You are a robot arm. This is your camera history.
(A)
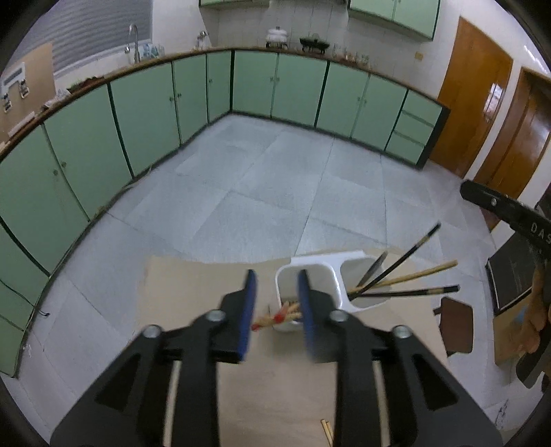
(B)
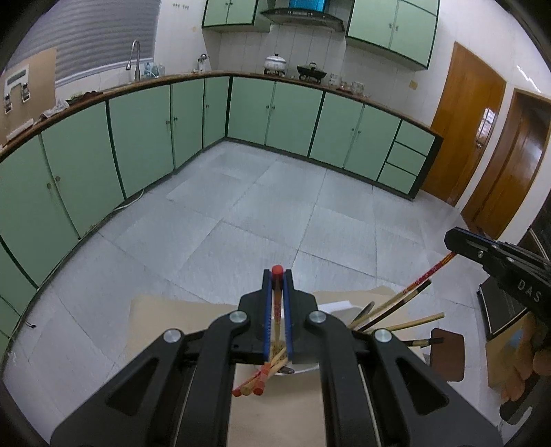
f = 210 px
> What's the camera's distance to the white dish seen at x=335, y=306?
263 millimetres.
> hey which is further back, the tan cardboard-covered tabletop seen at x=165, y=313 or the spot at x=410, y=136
The spot at x=410, y=136.
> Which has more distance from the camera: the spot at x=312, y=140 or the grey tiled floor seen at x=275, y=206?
The spot at x=312, y=140.
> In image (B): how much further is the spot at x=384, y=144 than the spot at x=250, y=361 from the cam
1617 millimetres.
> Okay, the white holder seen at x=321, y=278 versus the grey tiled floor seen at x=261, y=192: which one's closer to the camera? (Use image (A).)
The white holder.
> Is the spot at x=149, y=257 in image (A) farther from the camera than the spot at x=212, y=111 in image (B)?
No.
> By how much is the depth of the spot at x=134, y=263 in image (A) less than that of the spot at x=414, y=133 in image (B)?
628 millimetres.
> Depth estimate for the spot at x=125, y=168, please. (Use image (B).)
1063 millimetres.
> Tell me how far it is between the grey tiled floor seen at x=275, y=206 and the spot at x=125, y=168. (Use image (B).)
1057 millimetres.
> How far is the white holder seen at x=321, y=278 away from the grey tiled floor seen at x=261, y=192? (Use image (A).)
1075 millimetres.
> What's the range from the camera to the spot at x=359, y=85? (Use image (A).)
1462 millimetres.
